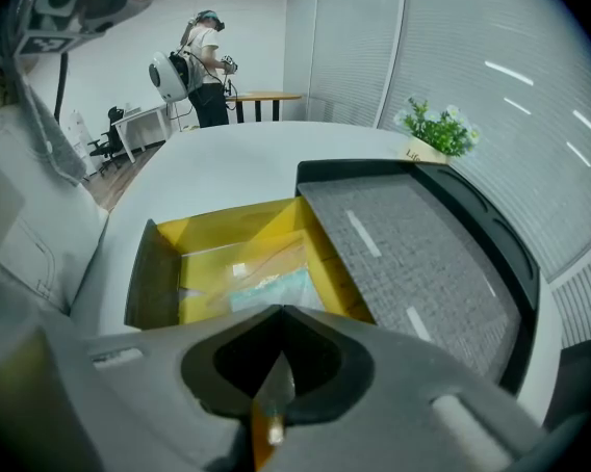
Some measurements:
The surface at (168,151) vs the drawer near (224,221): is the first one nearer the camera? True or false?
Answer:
False
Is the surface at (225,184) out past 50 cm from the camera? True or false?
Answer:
False
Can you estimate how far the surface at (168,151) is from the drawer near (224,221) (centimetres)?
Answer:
37.1 cm
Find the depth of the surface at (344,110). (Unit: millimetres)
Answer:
999 mm
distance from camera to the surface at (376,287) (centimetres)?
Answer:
7.5 cm
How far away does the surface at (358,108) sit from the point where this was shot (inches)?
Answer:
34.3 in
